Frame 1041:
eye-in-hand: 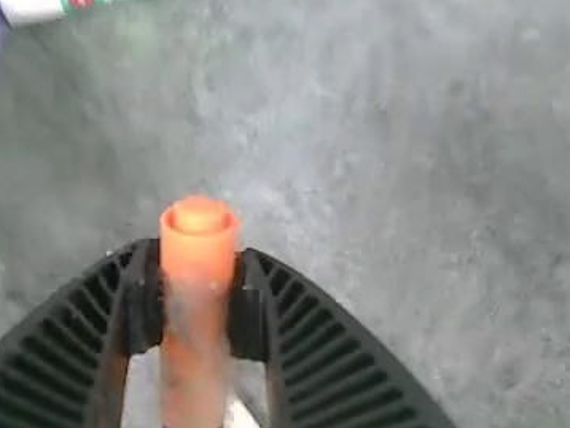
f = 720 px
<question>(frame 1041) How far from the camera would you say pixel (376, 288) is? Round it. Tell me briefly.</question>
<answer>30 cm or so.</answer>
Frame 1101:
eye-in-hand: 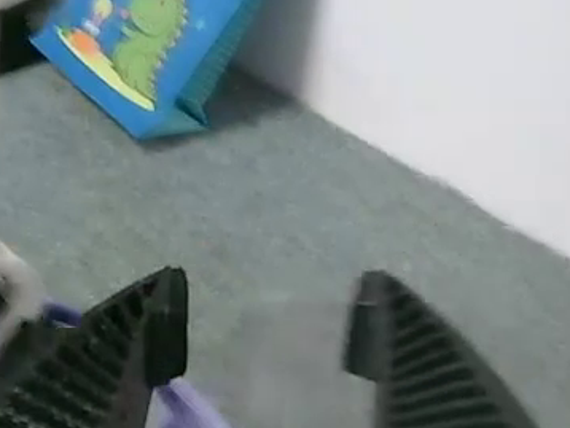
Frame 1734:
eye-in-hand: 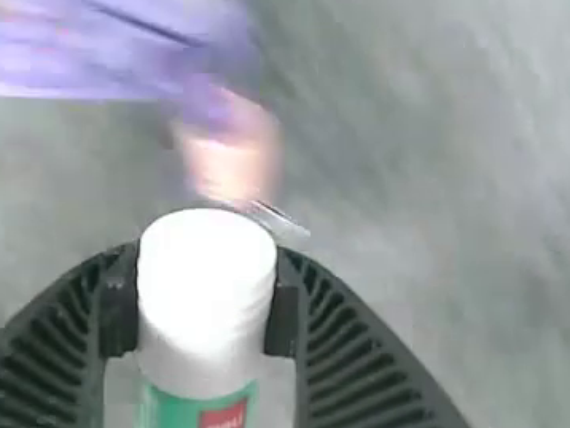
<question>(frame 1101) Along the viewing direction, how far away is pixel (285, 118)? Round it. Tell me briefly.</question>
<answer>63 cm or so.</answer>
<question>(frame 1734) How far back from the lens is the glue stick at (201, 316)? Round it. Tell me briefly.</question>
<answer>Close to 12 cm.</answer>
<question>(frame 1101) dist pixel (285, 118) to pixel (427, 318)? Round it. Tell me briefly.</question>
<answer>Just about 53 cm.</answer>
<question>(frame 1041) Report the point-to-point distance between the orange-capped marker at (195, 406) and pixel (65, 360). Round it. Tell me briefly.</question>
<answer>It's about 5 cm.</answer>
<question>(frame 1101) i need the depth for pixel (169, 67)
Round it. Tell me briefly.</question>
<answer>59 cm, roughly.</answer>
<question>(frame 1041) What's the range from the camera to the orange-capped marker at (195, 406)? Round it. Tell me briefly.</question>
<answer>About 14 cm.</answer>
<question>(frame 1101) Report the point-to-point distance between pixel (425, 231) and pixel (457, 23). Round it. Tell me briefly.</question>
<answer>approx 15 cm</answer>
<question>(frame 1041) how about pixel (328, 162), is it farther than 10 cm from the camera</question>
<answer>Yes</answer>
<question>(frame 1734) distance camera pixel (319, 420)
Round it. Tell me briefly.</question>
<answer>Close to 9 cm.</answer>
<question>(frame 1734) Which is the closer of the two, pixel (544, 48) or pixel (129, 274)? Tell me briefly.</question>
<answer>Pixel (129, 274) sits closer.</answer>
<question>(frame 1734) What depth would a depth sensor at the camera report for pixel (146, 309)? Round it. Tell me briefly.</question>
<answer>Roughly 12 cm from the viewpoint.</answer>
